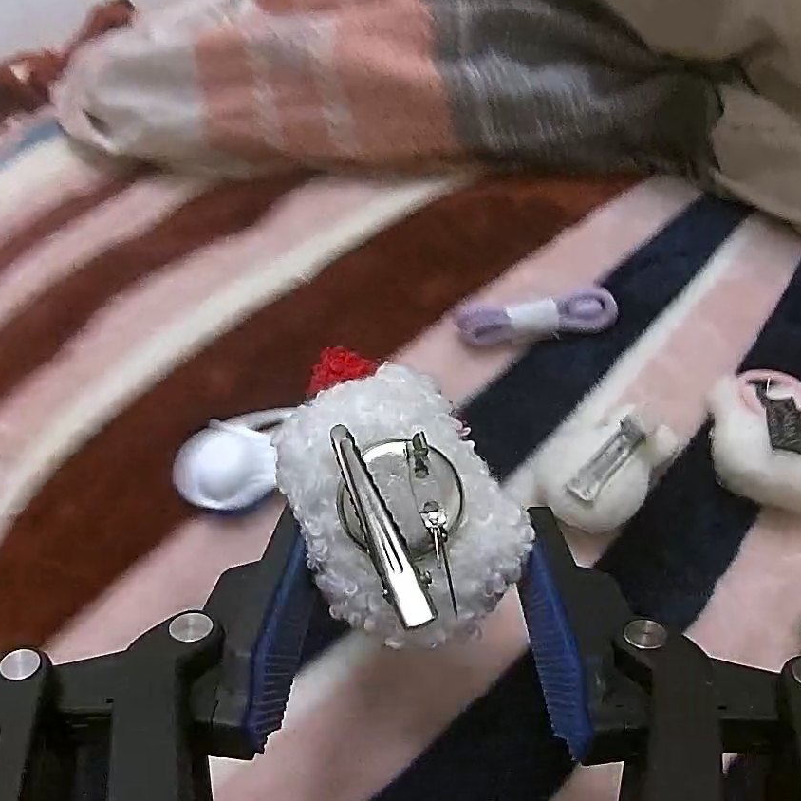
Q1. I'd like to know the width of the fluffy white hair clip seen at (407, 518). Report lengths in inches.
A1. I'd say 1.4 in.

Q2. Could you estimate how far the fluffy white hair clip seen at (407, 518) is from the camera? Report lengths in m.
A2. I'd say 0.101 m.

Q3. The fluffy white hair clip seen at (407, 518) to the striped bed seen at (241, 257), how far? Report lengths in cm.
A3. Roughly 22.0 cm in a straight line.

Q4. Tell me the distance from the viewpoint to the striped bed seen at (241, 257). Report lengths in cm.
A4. Estimated at 28.6 cm.

